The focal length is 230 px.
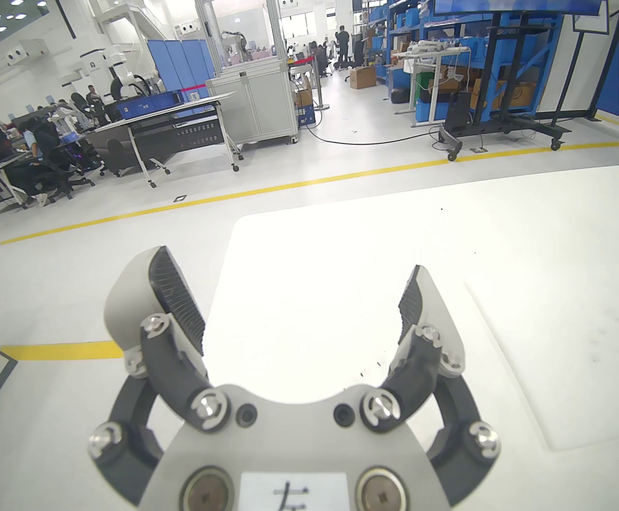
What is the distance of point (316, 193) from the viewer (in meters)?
2.066

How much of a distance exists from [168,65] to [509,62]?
6.390 metres

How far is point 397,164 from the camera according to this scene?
2.181m

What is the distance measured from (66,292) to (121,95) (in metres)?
2.997

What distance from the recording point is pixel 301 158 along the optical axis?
2.673 metres

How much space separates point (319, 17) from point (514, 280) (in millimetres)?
8246

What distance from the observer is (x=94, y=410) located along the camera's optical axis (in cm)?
106.7

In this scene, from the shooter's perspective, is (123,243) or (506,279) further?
(123,243)

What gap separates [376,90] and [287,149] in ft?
10.110

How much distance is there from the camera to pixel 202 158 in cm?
331.9

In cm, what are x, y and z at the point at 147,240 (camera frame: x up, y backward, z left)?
(13.9, -203.8, 137.7)

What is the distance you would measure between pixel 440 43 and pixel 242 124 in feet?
7.940

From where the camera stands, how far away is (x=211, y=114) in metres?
2.488

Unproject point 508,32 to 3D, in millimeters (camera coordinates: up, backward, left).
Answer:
(1881, -1671, -1741)

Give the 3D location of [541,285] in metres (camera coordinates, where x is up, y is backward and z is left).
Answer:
(-0.040, -0.292, -0.327)

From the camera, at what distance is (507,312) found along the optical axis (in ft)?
0.911

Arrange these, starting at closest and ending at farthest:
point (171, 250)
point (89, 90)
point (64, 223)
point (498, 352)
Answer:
1. point (498, 352)
2. point (171, 250)
3. point (64, 223)
4. point (89, 90)

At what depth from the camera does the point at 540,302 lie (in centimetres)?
27.7

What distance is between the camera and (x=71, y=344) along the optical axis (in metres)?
1.373

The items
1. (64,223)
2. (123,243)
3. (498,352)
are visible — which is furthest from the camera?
(64,223)

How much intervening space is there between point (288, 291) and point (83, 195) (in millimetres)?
4370

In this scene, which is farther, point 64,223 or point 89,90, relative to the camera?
point 89,90

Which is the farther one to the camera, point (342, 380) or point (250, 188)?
point (250, 188)
